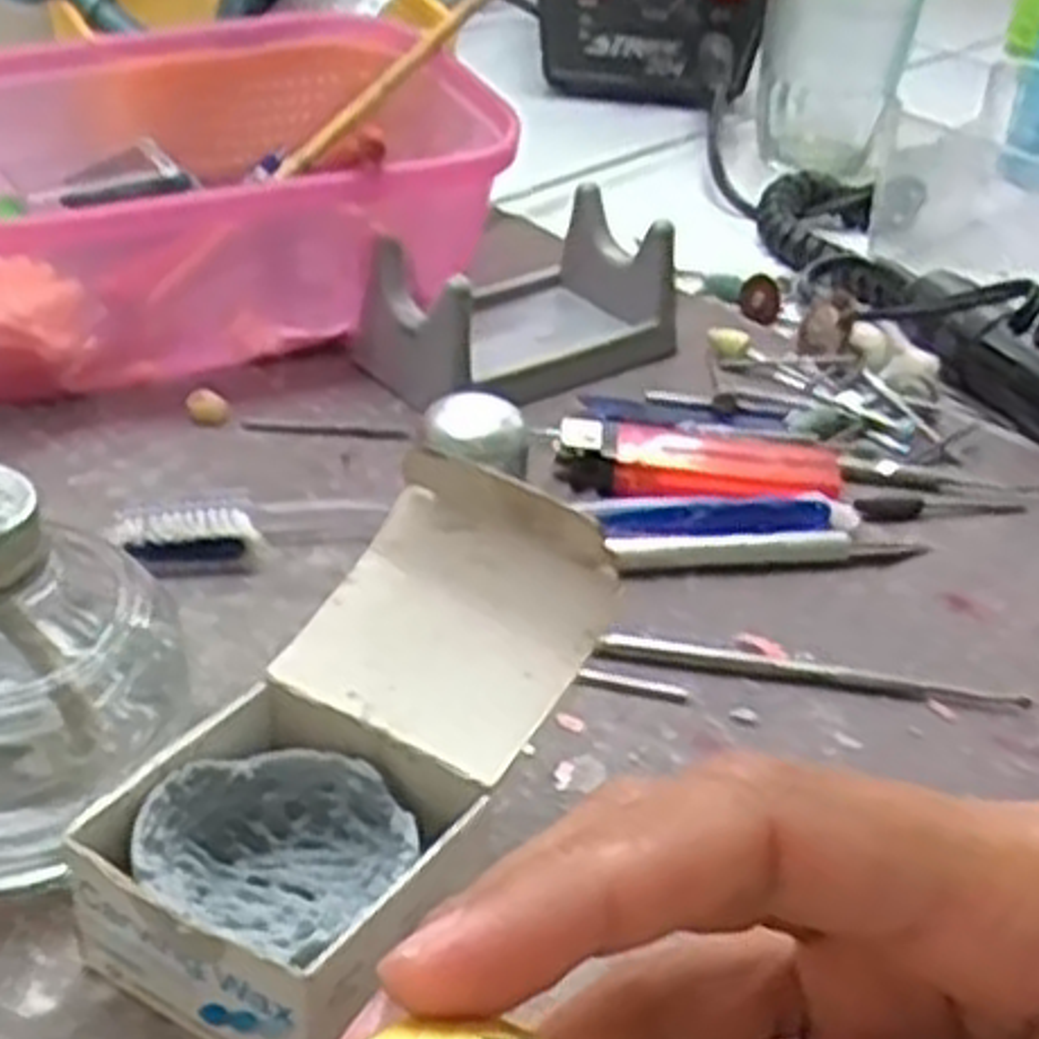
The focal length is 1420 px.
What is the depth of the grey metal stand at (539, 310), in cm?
44.5
